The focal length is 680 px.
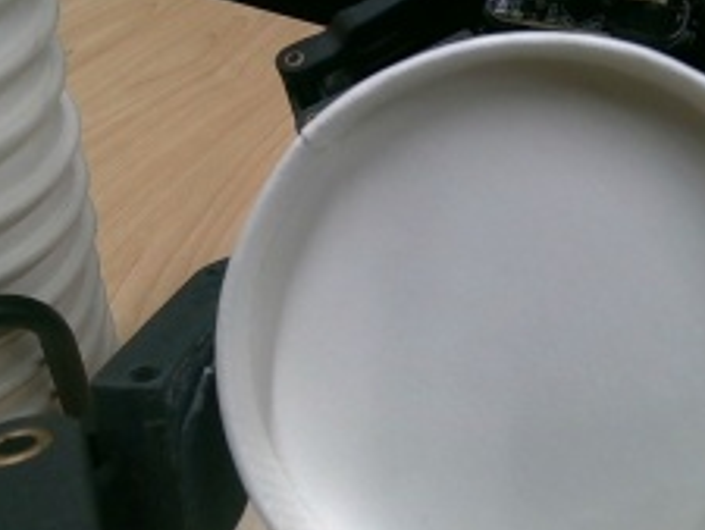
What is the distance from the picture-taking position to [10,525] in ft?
0.198

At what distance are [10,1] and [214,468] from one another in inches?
3.48

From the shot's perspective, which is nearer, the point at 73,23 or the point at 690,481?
the point at 690,481

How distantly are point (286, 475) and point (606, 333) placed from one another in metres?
0.038

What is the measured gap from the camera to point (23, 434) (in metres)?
0.071

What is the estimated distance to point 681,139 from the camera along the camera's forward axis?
68mm

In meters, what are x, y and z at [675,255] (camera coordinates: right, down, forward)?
(0.035, -0.001, 0.070)

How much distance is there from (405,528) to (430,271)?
1.12 inches

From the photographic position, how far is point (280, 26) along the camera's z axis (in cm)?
53.1

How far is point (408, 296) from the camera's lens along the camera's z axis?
0.249 feet

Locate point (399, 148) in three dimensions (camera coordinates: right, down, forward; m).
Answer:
(0.005, -0.013, 0.074)

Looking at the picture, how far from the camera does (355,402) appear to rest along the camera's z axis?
0.253ft

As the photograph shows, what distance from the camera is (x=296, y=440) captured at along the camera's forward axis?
7.8 centimetres

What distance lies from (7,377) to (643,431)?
0.131 m

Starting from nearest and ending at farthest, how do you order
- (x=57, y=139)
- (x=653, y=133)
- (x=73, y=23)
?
1. (x=653, y=133)
2. (x=57, y=139)
3. (x=73, y=23)

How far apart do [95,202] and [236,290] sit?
0.308 meters

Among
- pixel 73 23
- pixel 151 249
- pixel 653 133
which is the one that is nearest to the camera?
pixel 653 133

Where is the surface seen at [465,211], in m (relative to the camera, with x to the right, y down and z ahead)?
(0.013, -0.006, 0.074)

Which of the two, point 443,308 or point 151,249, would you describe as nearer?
point 443,308

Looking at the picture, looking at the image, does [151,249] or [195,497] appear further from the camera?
[151,249]

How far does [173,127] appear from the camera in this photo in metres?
0.414

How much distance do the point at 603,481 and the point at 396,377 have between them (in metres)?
0.025

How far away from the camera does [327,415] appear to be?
0.254ft
